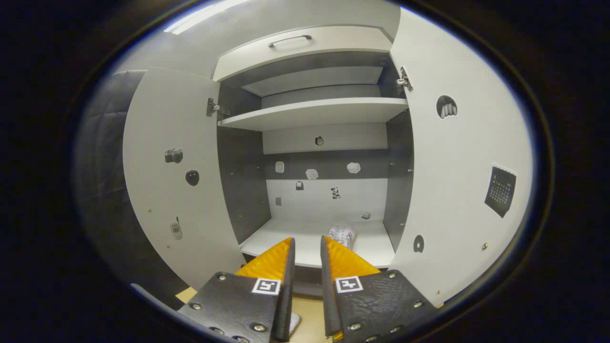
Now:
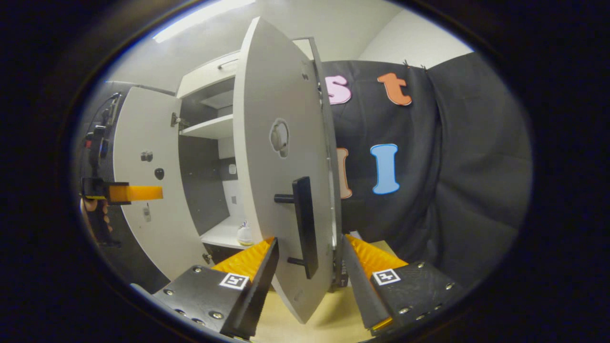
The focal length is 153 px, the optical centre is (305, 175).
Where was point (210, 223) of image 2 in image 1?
[251, 229]
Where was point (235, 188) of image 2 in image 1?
[280, 188]
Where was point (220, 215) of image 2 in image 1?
[262, 219]
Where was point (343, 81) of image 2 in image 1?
hidden
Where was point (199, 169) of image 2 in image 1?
[242, 167]
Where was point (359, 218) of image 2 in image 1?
hidden
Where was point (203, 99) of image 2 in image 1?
[245, 84]
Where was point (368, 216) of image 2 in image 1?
hidden
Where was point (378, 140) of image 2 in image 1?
hidden
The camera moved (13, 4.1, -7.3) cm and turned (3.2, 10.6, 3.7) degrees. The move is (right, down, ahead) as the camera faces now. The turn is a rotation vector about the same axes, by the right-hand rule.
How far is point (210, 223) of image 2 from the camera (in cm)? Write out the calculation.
In image 1: (251, 229)
Lens distortion: too large to triangulate
Estimated depth ≈ 55.7 cm
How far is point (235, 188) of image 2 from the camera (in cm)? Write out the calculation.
In image 1: (280, 188)
Lens distortion: too large to triangulate
Estimated depth ≈ 70.6 cm
